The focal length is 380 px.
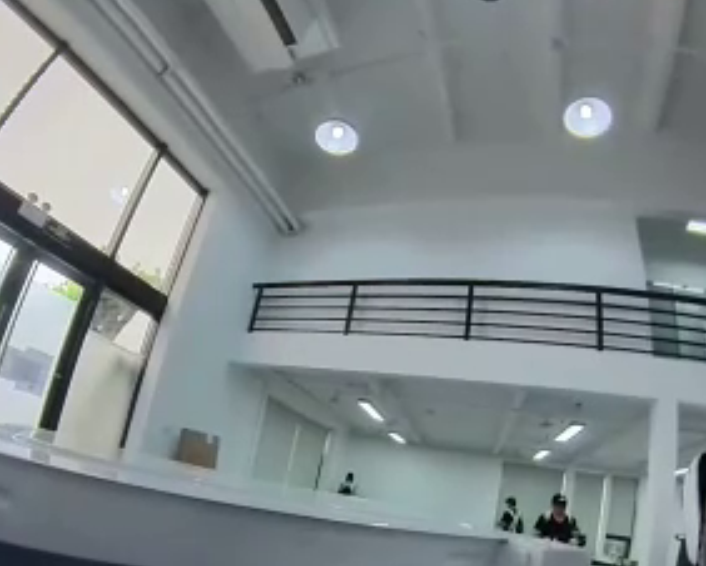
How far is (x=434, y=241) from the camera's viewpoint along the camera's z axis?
4.941m

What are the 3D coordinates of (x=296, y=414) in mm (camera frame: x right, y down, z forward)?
(-919, 2105, 5829)

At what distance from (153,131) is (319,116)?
205.5 cm

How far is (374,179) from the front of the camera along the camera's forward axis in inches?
225.13

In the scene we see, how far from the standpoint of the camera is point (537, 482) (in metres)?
5.004

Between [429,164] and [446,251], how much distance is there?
4.821 feet

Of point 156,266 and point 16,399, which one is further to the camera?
point 156,266

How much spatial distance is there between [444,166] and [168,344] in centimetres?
425.2

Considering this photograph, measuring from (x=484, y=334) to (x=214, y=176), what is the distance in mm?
3802

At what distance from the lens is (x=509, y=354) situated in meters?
3.967

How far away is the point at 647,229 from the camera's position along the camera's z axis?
442.7 cm

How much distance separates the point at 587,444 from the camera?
459.8 centimetres

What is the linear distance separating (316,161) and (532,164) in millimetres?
2942

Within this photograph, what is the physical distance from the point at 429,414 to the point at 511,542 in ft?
16.930

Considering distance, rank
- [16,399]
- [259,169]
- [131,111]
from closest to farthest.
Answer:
[16,399], [131,111], [259,169]

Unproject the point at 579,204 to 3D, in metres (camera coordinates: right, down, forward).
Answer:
(2.827, -1.123, 4.639)

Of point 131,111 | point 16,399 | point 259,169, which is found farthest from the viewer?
point 259,169

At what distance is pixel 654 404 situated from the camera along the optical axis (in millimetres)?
3263

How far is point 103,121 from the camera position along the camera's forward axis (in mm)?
3683

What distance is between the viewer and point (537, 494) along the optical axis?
16.105 feet

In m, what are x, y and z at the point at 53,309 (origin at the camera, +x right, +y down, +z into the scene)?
(-2.791, 0.072, 3.022)

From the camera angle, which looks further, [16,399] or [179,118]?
[179,118]

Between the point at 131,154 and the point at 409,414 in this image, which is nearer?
the point at 131,154
